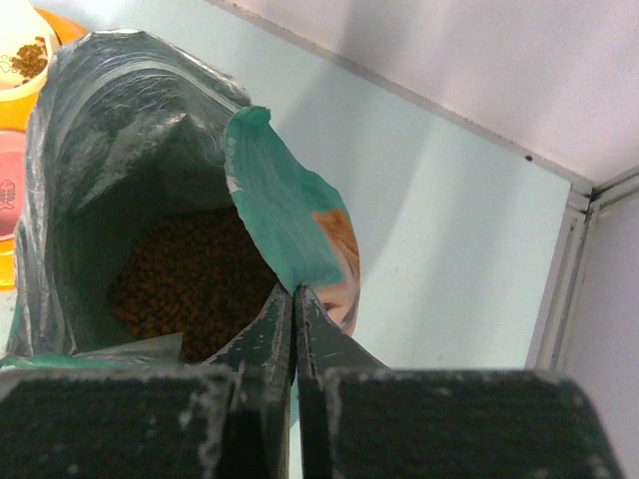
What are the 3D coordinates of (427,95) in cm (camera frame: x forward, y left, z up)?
(64.9, -16.0, 21.5)

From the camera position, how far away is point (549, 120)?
0.608m

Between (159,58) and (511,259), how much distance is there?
1.788 ft

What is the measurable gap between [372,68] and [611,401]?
0.530 meters

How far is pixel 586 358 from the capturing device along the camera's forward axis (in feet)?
1.874

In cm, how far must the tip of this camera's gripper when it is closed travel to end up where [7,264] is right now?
43.5

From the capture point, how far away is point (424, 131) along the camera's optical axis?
630mm

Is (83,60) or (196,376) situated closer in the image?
(196,376)

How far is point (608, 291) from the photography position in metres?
0.591

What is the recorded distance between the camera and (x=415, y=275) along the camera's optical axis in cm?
55.9

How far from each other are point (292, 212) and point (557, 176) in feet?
2.037

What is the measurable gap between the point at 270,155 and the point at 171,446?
5.36 inches

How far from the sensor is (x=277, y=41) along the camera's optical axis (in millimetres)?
628

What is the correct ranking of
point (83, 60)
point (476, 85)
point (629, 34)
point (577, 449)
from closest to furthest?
point (577, 449)
point (83, 60)
point (629, 34)
point (476, 85)

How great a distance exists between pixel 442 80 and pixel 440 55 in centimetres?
4.0

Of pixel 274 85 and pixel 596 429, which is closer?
pixel 596 429

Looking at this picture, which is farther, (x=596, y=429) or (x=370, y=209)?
(x=370, y=209)

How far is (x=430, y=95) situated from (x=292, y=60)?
0.694 feet

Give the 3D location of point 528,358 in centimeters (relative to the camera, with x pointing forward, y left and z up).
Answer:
(55.8, -26.4, -15.1)

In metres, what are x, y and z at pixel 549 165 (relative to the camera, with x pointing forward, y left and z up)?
(0.664, -0.345, 0.112)

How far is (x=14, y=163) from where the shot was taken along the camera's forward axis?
0.473 metres

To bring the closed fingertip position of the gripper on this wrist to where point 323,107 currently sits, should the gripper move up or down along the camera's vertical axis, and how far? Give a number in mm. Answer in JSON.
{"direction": "up", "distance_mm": 205}

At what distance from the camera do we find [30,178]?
0.477ft

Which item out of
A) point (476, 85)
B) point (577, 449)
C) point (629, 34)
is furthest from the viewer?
point (476, 85)

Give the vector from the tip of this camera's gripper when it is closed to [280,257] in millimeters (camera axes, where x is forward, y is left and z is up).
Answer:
(-7, 4, 12)

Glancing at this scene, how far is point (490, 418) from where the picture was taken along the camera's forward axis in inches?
1.28

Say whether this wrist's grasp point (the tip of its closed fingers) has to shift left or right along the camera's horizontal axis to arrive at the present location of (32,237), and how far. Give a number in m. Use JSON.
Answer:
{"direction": "left", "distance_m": 0.091}
